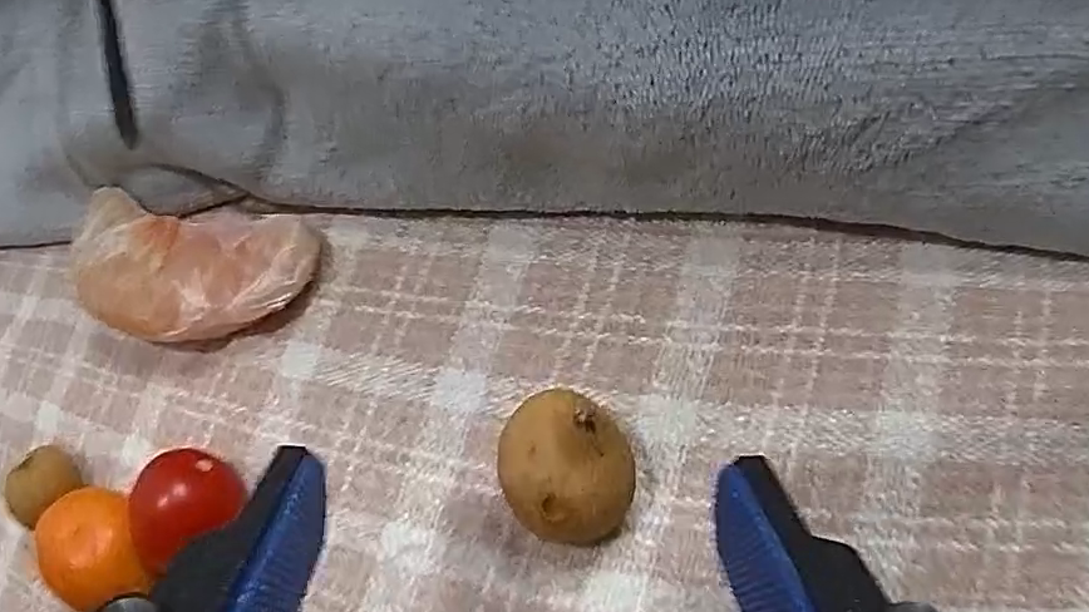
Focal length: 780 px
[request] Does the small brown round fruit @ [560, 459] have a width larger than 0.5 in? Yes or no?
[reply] Yes.
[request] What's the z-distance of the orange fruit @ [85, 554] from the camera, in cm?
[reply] 16.5 cm.
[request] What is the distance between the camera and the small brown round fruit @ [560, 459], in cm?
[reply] 13.6 cm.
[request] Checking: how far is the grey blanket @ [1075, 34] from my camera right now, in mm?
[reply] 109 mm.
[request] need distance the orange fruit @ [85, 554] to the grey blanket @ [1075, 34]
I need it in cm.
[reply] 24.7 cm.
